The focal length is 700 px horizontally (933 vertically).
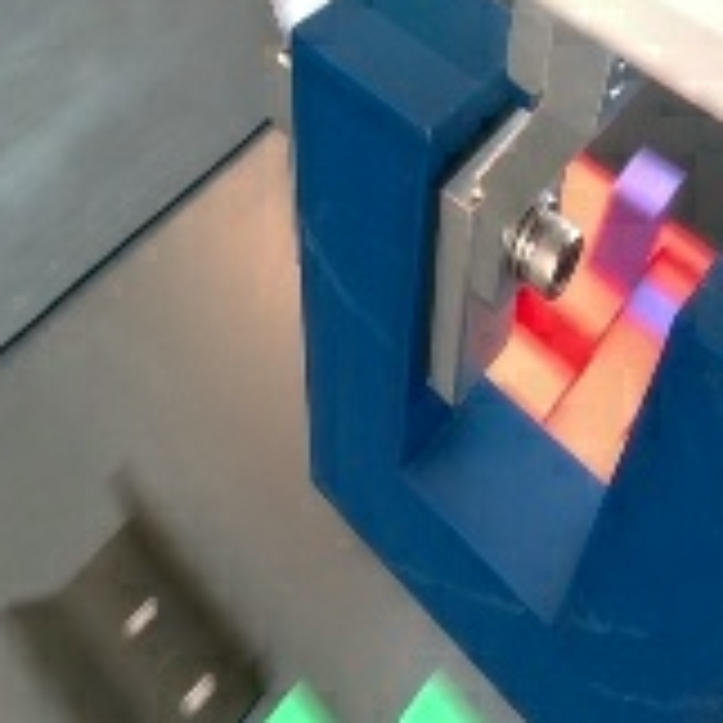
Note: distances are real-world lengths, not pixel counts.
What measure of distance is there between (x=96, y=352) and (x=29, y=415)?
0.055m

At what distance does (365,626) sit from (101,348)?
9.45 inches

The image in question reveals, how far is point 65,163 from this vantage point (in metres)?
0.514

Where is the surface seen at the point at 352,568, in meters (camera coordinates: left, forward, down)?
(0.005, 0.425, 0.096)

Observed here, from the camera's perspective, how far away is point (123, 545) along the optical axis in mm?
418

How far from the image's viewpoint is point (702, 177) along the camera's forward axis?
556mm

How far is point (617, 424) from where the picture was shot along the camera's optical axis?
0.426m

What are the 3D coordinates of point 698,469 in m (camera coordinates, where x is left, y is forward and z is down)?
(-0.045, 0.092, 0.011)

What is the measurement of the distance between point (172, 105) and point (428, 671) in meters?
0.377

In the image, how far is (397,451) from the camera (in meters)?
0.147

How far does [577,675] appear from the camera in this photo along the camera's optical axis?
0.132 m

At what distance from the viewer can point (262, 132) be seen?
601mm

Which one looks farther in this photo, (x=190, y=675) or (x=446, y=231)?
(x=190, y=675)

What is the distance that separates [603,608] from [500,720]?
11.60 inches

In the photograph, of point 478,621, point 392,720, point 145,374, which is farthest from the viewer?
point 145,374

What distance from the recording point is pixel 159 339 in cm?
49.9

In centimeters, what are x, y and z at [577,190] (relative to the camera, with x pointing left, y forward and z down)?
(-15.3, 50.6, -9.0)

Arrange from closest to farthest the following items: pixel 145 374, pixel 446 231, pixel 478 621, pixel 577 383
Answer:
pixel 446 231 < pixel 478 621 < pixel 577 383 < pixel 145 374

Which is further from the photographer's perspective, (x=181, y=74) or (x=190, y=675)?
(x=181, y=74)

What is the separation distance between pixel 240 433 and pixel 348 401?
328mm

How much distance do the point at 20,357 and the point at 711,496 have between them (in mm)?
489

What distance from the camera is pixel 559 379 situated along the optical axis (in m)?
0.429

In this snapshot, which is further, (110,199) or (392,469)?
(110,199)
